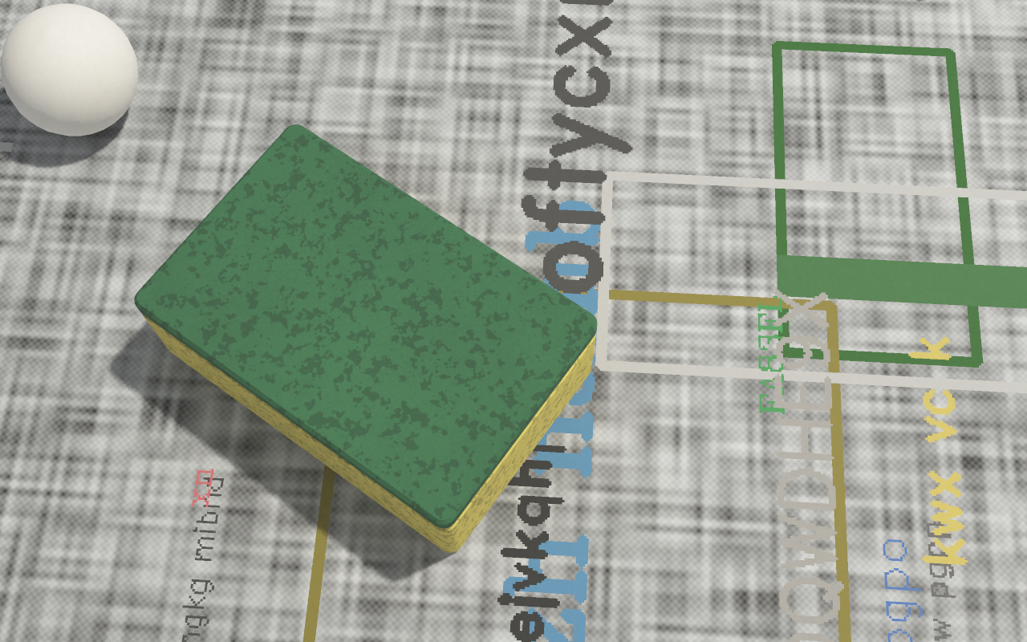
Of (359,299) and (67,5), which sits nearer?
(359,299)

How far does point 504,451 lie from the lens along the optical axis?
1.032ft

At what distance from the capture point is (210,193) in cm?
38.5

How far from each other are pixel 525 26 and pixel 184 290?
0.15 m

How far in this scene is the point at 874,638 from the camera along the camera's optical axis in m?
0.33

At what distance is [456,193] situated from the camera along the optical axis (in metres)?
0.38

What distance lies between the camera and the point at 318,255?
0.34m

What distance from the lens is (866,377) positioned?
35.9 cm

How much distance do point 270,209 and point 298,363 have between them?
4.7 centimetres

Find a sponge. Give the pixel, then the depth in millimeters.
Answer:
[372,333], 326 millimeters

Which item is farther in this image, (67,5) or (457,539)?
(67,5)

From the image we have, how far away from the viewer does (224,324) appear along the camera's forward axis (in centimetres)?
32.8

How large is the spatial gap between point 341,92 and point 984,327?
21.2 cm

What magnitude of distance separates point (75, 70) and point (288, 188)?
0.08m

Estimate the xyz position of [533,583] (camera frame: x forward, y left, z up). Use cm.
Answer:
(33.7, -0.5, -7.2)

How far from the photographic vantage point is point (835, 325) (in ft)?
1.20

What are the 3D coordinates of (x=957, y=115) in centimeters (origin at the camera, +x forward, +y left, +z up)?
(39.2, -14.1, 6.5)

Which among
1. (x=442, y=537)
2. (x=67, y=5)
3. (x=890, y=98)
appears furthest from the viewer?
(x=890, y=98)
